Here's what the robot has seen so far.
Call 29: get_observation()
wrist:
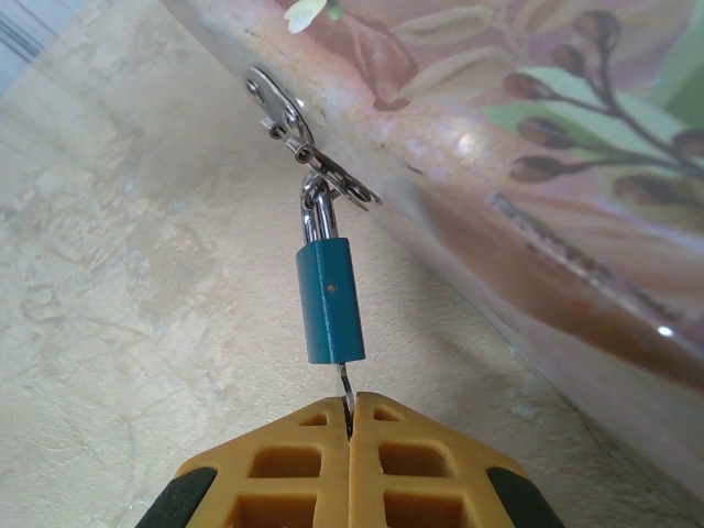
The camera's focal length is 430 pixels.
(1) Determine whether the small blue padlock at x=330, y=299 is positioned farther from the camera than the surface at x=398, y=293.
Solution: No.
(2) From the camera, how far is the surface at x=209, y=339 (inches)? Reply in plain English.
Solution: Along the camera's viewing axis, the surface at x=209, y=339 is 6.4 inches out.
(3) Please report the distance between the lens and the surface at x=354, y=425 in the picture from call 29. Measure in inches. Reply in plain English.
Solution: From the lens, the surface at x=354, y=425 in the picture from call 29 is about 3.1 inches away.
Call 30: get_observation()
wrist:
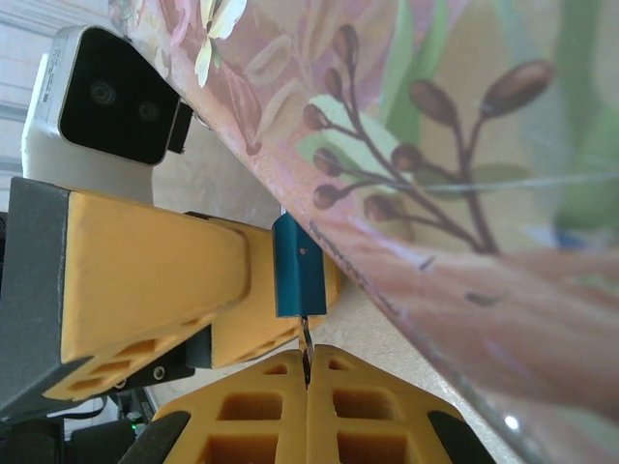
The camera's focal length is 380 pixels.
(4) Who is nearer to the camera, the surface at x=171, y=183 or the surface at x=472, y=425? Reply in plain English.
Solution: Of the surface at x=171, y=183 and the surface at x=472, y=425, the one in front from the camera's view is the surface at x=472, y=425.
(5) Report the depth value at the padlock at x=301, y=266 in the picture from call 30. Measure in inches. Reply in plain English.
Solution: Measured from the camera, the padlock at x=301, y=266 in the picture from call 30 is 3.4 inches away.
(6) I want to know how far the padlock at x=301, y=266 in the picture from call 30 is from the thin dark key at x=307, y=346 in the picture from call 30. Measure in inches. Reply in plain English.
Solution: The padlock at x=301, y=266 in the picture from call 30 and the thin dark key at x=307, y=346 in the picture from call 30 sit about 0.8 inches from each other.
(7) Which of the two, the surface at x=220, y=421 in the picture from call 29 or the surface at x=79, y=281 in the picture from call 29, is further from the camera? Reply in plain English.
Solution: Between the surface at x=220, y=421 in the picture from call 29 and the surface at x=79, y=281 in the picture from call 29, the greater distance from the camera belongs to the surface at x=79, y=281 in the picture from call 29.
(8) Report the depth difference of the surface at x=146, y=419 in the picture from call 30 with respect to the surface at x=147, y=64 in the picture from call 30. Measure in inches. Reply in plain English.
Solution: Relative to the camera, the surface at x=146, y=419 in the picture from call 30 is deeper than the surface at x=147, y=64 in the picture from call 30 by 8.8 inches.
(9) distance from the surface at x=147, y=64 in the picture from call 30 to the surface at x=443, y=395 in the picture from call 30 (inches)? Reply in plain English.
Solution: The straight-line distance between the surface at x=147, y=64 in the picture from call 30 and the surface at x=443, y=395 in the picture from call 30 is 6.3 inches.
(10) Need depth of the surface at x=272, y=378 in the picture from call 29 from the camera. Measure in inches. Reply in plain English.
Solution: From the lens, the surface at x=272, y=378 in the picture from call 29 is about 5.6 inches away.
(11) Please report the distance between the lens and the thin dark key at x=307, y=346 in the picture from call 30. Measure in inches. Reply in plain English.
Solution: In camera coordinates, the thin dark key at x=307, y=346 in the picture from call 30 has a depth of 3.6 inches.
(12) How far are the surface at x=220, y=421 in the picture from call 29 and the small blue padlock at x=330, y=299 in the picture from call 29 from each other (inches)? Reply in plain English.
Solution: The distance of the surface at x=220, y=421 in the picture from call 29 from the small blue padlock at x=330, y=299 in the picture from call 29 is about 3.4 inches.
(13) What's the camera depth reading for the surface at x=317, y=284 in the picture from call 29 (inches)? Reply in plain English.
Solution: The estimated depth of the surface at x=317, y=284 in the picture from call 29 from the camera is 3.3 inches.
